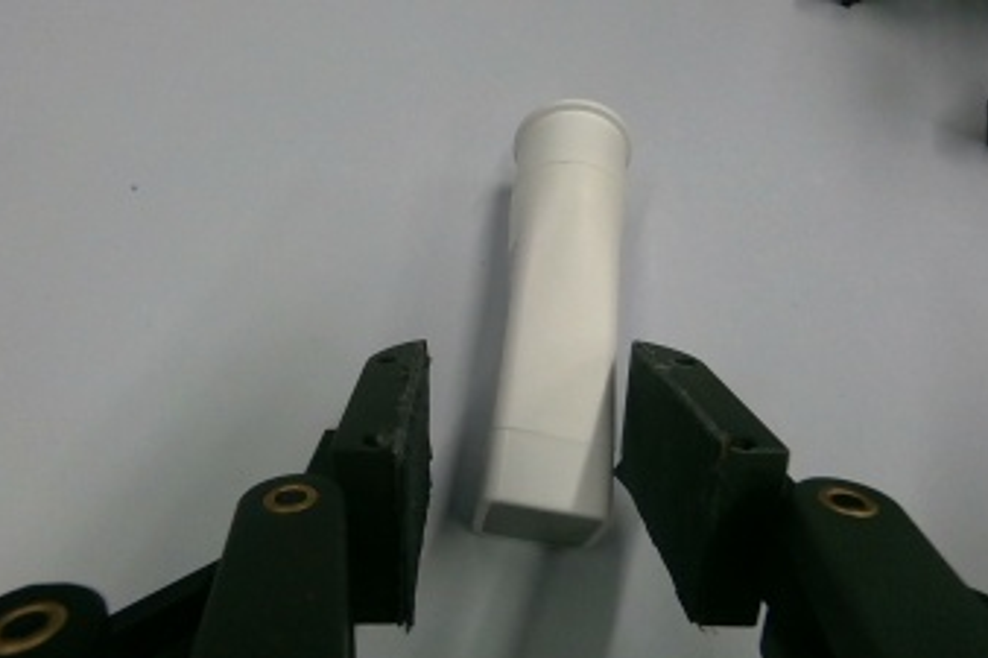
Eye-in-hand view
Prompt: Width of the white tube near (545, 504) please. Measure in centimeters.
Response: 1.9 cm

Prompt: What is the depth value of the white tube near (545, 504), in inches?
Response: About 3.7 in from the camera.

